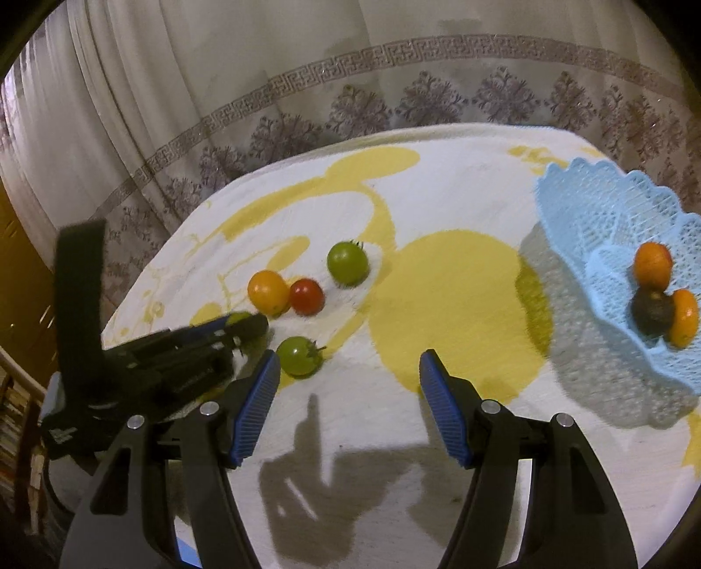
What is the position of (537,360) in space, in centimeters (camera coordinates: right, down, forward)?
(11.5, 4.5, 12.8)

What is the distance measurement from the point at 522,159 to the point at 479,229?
151 mm

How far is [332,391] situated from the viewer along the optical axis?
167 millimetres

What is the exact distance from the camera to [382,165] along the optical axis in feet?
1.190

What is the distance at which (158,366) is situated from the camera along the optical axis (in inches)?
4.28

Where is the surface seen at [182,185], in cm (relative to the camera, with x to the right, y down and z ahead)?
(-39.0, -23.8, 51.4)

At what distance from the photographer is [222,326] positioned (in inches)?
7.80

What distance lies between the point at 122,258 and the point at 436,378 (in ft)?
4.240

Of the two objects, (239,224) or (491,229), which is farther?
(239,224)

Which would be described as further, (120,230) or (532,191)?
(120,230)

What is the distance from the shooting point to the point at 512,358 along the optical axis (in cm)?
13.8

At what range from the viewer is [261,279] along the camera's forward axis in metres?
0.223

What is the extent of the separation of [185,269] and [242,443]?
347mm

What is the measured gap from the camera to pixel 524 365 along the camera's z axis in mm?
131

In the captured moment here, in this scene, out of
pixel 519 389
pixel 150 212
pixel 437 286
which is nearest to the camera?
pixel 519 389

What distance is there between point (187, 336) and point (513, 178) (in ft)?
1.156

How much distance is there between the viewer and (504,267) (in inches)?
7.15

